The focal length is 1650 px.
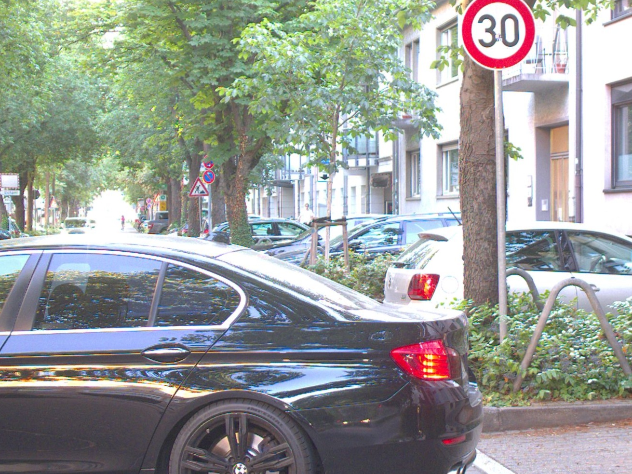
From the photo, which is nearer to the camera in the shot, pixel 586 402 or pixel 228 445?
pixel 228 445

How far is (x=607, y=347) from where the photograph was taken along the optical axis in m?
12.5

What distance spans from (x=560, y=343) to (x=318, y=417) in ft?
18.6

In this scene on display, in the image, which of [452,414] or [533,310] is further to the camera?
[533,310]

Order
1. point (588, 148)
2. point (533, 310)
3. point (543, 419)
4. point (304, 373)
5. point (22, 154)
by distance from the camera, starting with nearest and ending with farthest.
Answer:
point (304, 373) → point (543, 419) → point (533, 310) → point (588, 148) → point (22, 154)

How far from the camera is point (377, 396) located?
7.76 meters

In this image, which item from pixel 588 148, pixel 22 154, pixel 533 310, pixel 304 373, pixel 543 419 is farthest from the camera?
pixel 22 154

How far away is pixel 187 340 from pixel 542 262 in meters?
8.00

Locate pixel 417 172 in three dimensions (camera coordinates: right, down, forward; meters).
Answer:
(3.19, -2.02, 52.03)

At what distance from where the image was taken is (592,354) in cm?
1321

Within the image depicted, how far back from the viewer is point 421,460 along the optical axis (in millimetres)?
7631

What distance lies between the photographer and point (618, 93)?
3002 centimetres

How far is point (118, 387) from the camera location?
778 cm

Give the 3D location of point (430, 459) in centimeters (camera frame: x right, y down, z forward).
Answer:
(53, 103, 766)

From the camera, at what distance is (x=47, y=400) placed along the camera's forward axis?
306 inches

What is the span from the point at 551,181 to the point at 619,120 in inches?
217

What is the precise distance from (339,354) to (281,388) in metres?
0.32

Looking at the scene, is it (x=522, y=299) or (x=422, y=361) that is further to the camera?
(x=522, y=299)

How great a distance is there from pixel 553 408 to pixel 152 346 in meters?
4.89

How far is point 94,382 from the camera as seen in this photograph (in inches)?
306

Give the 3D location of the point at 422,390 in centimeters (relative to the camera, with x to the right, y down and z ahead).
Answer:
(49, 71, 766)

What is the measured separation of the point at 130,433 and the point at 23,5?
29298mm

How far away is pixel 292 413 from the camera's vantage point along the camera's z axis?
758cm
